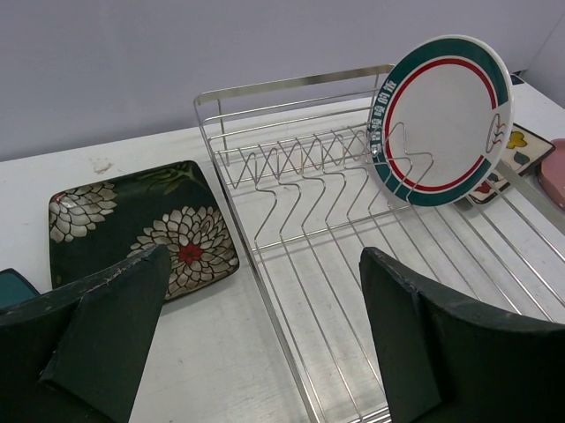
Prompt: relative to the black floral square plate at x=107, y=220, is the white teal-rimmed plate at x=446, y=96 left or right in the picture?
[a] right
[b] left
Response: a

Prompt: Which side of the dish rack at x=309, y=200 are the jaws on in the picture, left or right?
[a] left
[b] right
Response: a

Prompt: Down or up in the picture: which way must the white teal-rimmed plate at x=446, y=96 go to end up at the black floral square plate at x=107, y=220?
[a] down
[b] up
Response: a

Prompt: Suppose the gripper extends 400 mm forward. Do the fingertips end up beyond the point level with the dish rack at x=309, y=200?
[a] Yes
[b] No
Response: a

Prompt: quick one: in the image, would the dish rack at x=309, y=200 go down or up to get to the white teal-rimmed plate at x=446, y=96?
[a] down
[b] up
Response: b

